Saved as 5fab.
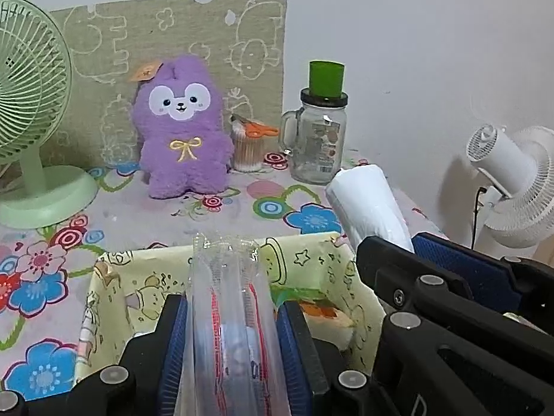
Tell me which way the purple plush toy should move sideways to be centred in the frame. right
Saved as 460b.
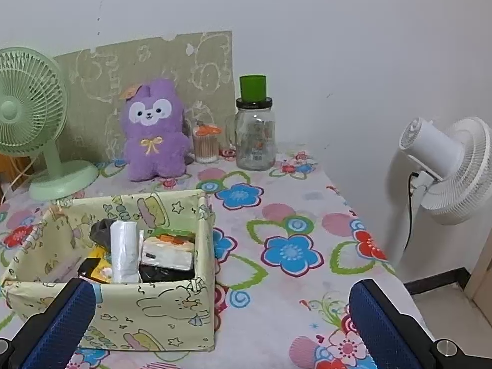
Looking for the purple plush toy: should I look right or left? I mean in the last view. left
